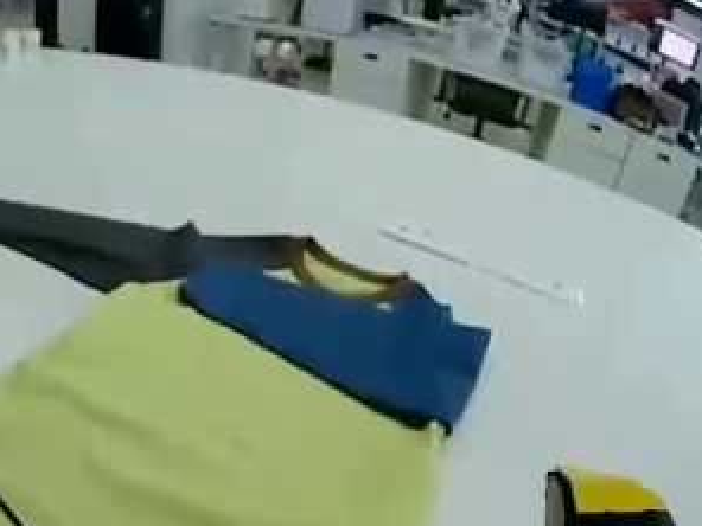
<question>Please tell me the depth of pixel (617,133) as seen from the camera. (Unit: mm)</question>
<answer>2132</answer>
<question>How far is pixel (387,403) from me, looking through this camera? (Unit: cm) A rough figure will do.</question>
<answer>40</answer>
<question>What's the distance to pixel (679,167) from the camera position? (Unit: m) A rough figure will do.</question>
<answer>2.08</answer>
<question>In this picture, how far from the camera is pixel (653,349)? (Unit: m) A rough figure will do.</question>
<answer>0.57</answer>
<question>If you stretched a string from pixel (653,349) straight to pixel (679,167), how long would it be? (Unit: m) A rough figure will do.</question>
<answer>2.06</answer>
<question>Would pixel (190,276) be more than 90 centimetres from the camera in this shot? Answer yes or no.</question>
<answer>no</answer>
